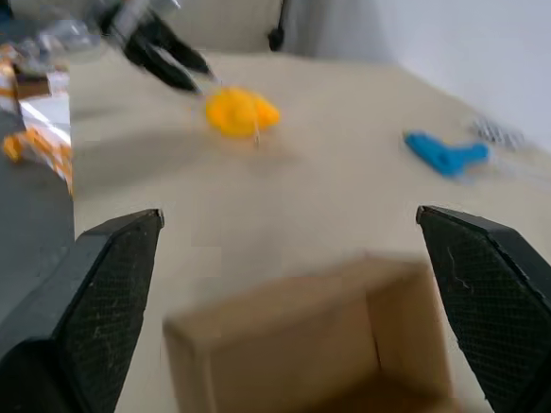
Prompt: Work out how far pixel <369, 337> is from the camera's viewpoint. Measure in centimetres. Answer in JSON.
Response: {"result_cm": 25.9}

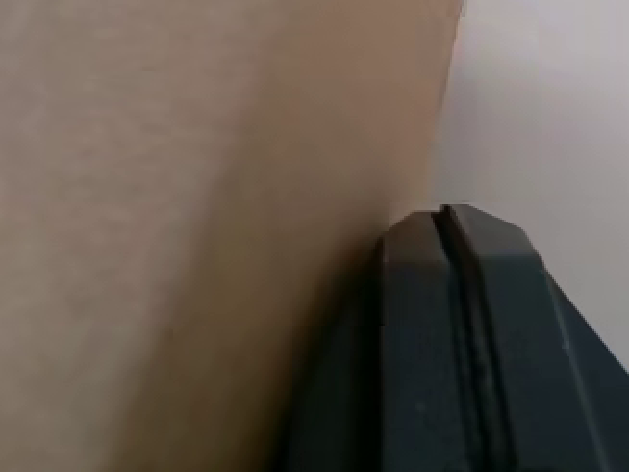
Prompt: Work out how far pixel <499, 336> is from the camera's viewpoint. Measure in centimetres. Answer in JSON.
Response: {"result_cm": 6.3}

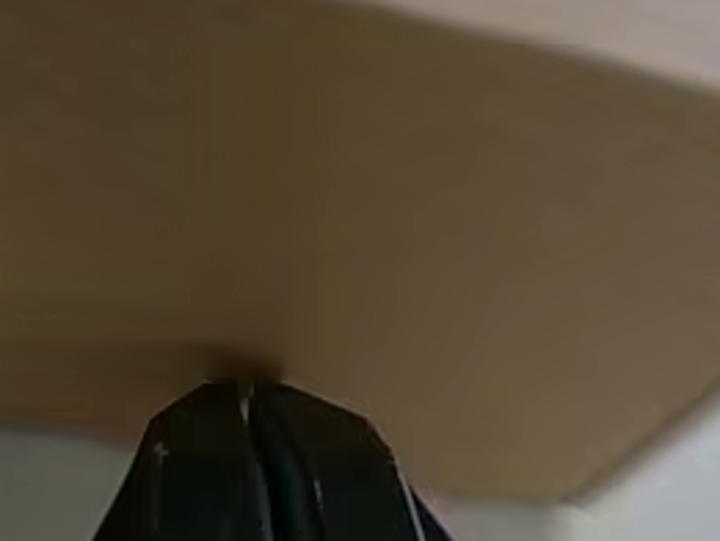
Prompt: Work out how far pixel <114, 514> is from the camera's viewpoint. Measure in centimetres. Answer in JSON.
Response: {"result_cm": 6.9}

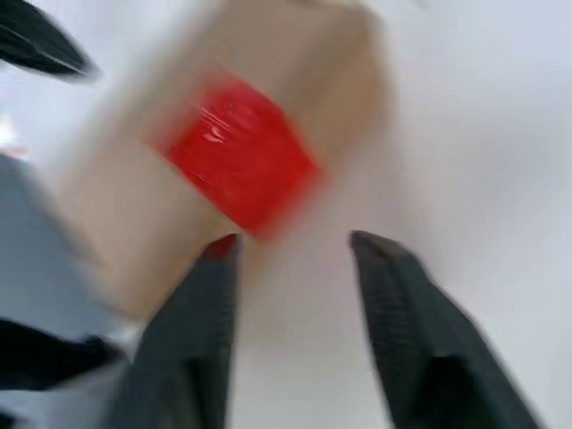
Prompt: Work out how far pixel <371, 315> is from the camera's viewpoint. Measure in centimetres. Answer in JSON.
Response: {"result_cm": 8.3}

